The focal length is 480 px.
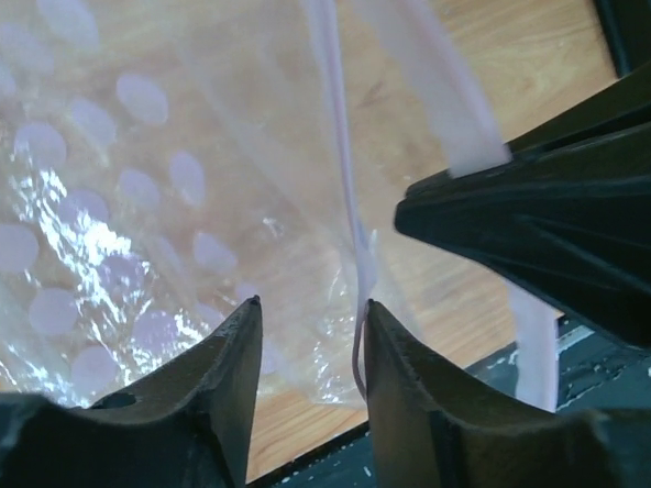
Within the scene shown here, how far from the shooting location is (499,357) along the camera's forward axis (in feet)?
1.150

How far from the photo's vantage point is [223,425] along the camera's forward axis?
81 mm

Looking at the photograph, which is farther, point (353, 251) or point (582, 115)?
point (353, 251)

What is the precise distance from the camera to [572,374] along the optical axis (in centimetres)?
37.0

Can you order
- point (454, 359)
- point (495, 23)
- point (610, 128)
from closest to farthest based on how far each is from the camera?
point (610, 128) < point (495, 23) < point (454, 359)

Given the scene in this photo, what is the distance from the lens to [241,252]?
0.948 ft

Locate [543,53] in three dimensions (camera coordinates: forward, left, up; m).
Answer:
(0.320, -0.145, 0.127)

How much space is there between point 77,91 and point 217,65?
0.076 metres

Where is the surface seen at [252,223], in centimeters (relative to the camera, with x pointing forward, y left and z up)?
(28.8, 4.4, 1.2)

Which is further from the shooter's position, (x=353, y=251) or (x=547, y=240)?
(x=353, y=251)

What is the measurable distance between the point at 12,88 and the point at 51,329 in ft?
0.434

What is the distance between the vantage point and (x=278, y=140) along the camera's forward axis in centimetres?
28.4

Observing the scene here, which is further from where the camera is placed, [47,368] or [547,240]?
[47,368]

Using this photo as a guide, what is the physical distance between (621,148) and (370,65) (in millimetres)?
213

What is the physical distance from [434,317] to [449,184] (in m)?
0.213

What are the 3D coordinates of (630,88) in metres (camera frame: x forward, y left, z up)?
(0.108, -0.069, 0.035)

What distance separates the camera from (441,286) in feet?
1.077

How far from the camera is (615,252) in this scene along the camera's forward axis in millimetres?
118

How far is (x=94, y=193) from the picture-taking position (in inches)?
10.33

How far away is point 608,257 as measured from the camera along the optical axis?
0.119m

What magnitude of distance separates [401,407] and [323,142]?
0.745ft

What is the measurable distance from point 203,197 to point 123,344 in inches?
3.95

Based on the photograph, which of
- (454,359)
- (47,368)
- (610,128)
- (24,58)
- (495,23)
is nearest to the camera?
(610,128)
